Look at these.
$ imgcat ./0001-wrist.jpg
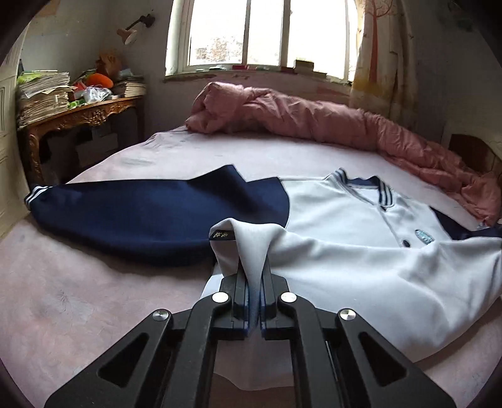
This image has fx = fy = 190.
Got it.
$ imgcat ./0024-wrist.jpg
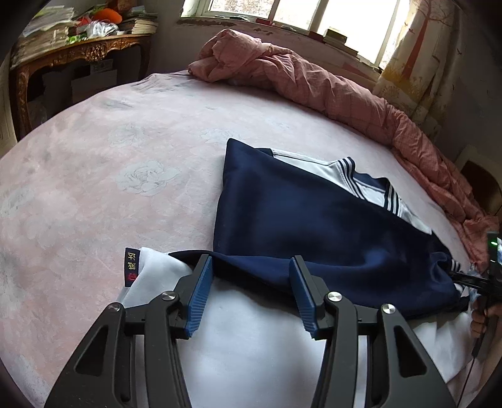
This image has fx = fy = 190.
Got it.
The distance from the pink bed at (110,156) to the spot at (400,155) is 39 inches.
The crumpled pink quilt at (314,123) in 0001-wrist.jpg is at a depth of 31 inches.
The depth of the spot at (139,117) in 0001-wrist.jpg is 43 inches.
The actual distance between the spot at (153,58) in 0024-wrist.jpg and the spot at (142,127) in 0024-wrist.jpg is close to 43 inches.
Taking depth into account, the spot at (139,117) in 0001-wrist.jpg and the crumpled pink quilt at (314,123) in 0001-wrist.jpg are 45 inches apart.
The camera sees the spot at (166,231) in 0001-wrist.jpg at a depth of 9 inches.
